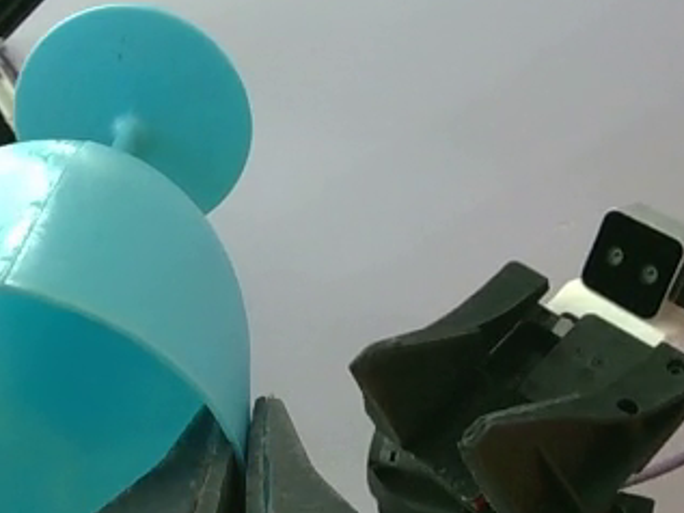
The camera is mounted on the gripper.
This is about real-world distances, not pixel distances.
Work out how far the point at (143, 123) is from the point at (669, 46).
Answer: roughly 0.524 metres
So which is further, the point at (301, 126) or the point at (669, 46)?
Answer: the point at (301, 126)
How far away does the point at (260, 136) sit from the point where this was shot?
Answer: roughly 0.815 metres
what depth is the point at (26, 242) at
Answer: roughly 0.110 metres
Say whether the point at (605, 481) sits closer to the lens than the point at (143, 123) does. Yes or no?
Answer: no
